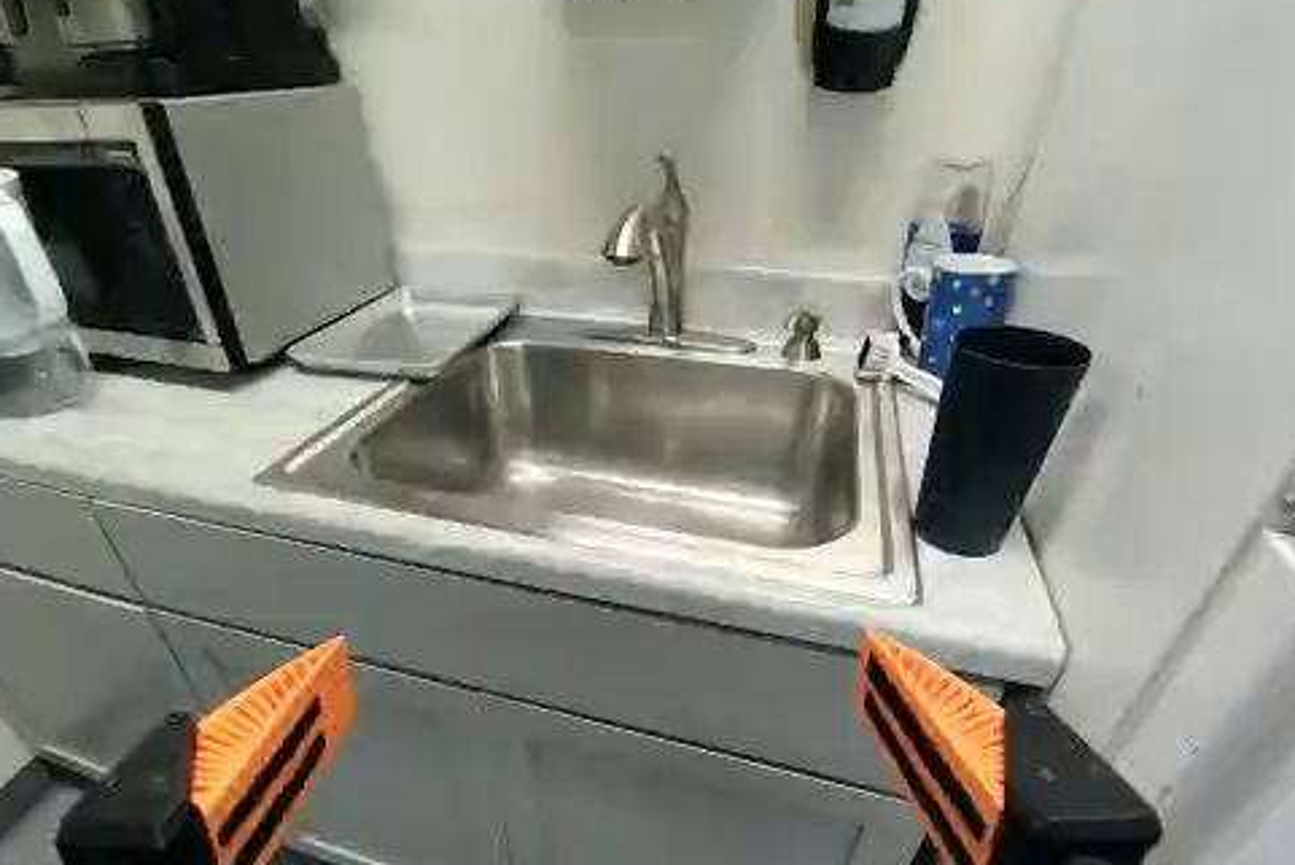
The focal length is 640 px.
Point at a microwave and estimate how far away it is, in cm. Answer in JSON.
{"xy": [211, 227], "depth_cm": 72.5}
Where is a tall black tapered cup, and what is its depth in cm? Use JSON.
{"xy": [1013, 381], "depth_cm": 43.4}
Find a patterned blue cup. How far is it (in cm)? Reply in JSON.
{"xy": [970, 295], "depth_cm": 71.6}
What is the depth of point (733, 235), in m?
0.93
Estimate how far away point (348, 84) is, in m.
0.90
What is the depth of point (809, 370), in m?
0.84
